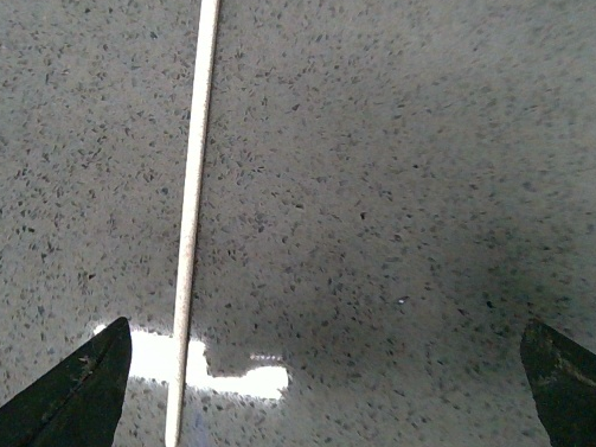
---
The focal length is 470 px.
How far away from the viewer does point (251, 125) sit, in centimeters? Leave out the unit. 19.8
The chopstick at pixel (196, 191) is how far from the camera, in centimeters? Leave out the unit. 19.3
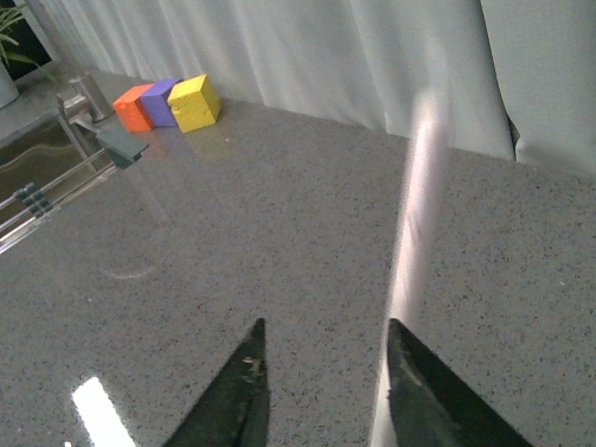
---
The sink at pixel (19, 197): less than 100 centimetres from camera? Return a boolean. True
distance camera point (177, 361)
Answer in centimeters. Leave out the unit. 37.8
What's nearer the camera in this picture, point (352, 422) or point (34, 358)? point (352, 422)
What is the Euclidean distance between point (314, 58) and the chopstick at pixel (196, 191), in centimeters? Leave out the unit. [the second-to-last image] 7.5
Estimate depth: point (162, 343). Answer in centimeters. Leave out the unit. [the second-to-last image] 19.1
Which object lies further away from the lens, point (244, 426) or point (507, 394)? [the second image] point (507, 394)
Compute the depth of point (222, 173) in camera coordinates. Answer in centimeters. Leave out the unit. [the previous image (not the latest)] 19.7
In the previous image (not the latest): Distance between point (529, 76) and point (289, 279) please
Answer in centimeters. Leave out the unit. 12.9
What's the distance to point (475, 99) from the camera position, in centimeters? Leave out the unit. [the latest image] 42.4
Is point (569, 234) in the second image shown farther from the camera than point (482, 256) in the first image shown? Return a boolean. True
